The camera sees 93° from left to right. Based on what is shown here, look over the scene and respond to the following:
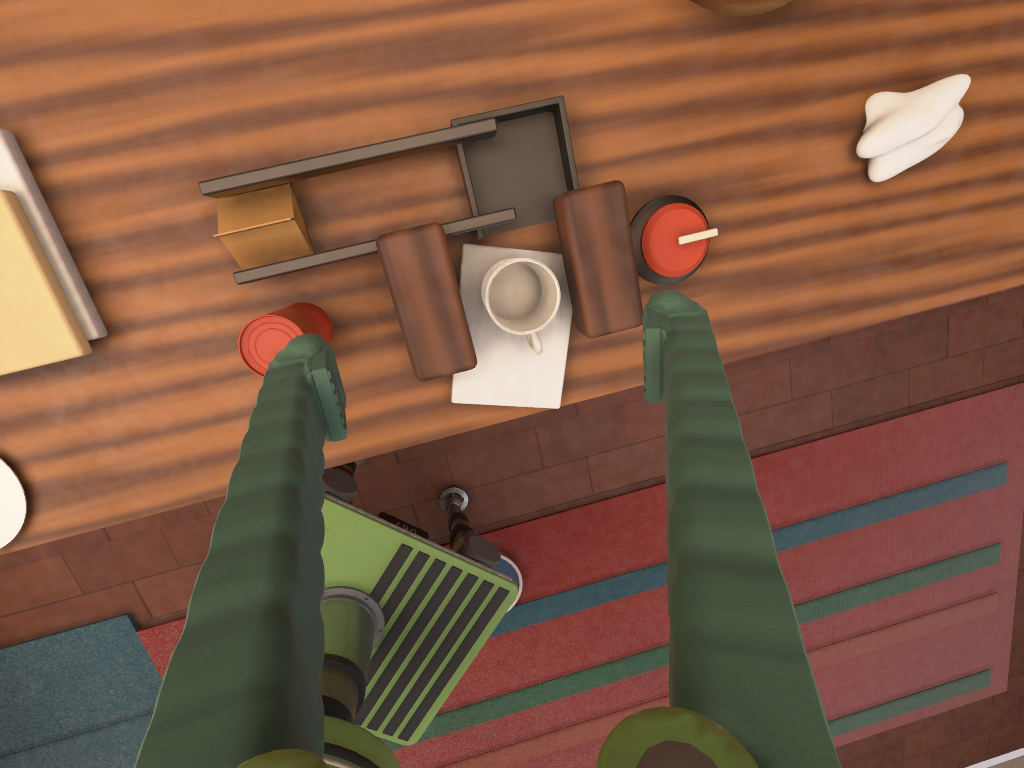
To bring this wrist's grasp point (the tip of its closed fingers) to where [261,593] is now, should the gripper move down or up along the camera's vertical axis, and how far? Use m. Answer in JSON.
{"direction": "down", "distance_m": 0.053}

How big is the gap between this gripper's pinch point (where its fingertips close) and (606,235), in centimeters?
40.7

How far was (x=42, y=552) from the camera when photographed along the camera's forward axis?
1.482 meters

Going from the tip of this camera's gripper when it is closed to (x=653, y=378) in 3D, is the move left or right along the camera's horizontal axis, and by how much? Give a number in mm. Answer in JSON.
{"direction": "right", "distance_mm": 67}

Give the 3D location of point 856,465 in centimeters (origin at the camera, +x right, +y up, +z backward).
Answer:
(126.3, -29.9, -179.6)

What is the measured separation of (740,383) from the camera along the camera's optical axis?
5.451 ft

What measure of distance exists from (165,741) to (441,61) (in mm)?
686

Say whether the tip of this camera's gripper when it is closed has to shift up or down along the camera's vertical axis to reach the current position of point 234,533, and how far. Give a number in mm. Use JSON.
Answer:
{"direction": "down", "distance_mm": 47}

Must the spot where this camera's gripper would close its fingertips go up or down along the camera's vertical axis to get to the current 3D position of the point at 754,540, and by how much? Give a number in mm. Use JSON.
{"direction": "down", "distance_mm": 43}

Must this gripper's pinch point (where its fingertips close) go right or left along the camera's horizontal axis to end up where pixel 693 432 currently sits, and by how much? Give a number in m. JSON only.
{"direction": "right", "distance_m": 0.055}

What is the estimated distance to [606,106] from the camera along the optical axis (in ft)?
2.071

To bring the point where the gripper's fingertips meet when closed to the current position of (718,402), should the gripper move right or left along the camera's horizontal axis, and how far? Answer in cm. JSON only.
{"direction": "right", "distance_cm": 6.7}

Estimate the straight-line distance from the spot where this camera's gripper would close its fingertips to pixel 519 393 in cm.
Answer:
47.3

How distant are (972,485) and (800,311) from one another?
1827 mm

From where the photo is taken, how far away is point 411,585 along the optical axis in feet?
3.609

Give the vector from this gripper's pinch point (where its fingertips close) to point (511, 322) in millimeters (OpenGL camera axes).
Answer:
(9, 67, -417)

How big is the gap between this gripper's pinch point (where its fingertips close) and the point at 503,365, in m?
0.457

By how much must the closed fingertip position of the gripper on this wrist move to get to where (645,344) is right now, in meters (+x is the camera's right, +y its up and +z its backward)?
(0.062, 0.000, 0.041)

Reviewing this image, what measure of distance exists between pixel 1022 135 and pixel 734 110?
458 mm

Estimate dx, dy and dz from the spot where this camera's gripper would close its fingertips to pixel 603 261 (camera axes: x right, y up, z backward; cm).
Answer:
(12.1, 13.3, -36.0)
